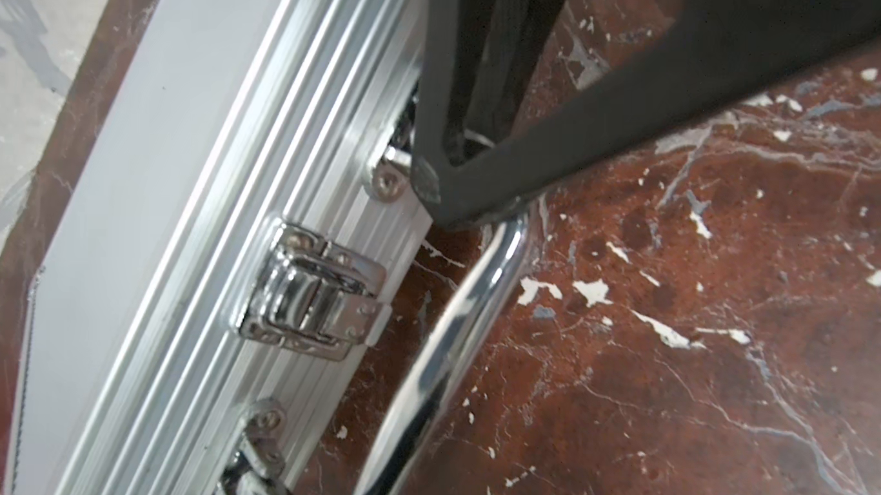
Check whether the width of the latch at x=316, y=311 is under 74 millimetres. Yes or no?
yes
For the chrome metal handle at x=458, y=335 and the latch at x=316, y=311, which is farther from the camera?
the latch
